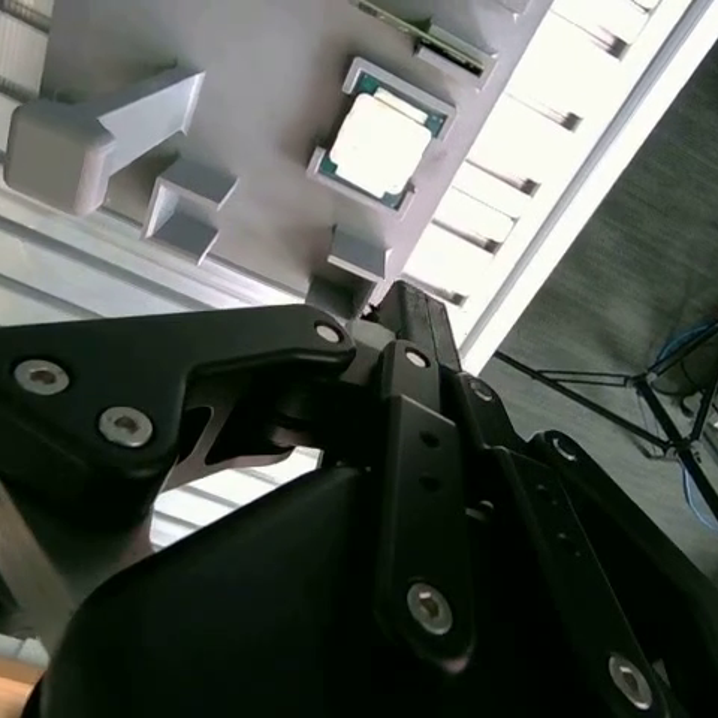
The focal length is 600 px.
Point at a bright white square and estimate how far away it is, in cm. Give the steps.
Location: (379, 148)
Edges: (357, 186), (399, 109)
Apparent size = √((399 − 357)² + (186 − 109)²) = 88 px
True size ≈ 4.4 cm
Depth = focal length × true size / apparent size = 600 × 4.4 / 88 = 30.0 cm
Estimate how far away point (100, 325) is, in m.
0.086
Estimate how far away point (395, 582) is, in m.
0.065
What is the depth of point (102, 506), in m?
0.069
